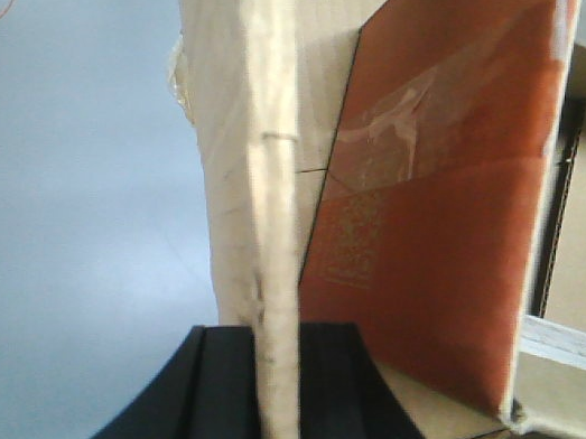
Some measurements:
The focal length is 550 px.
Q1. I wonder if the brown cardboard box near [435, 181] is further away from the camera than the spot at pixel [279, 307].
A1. Yes.

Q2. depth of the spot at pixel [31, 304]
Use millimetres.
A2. 1026

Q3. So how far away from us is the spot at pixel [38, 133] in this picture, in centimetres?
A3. 105.7

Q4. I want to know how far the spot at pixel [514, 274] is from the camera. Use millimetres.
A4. 187

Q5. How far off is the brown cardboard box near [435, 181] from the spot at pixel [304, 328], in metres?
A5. 0.144

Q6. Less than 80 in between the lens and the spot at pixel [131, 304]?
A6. Yes.

